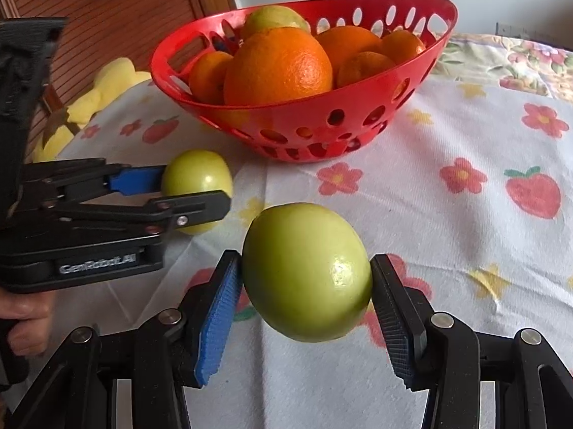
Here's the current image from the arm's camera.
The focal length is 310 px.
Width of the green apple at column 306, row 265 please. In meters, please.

~0.046 meters

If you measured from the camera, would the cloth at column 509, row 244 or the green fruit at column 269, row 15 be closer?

the cloth

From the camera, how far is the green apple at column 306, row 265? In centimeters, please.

~9.7 centimeters

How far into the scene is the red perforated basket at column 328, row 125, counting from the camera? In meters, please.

~0.177 meters

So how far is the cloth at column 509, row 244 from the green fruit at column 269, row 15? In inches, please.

~10.7 inches

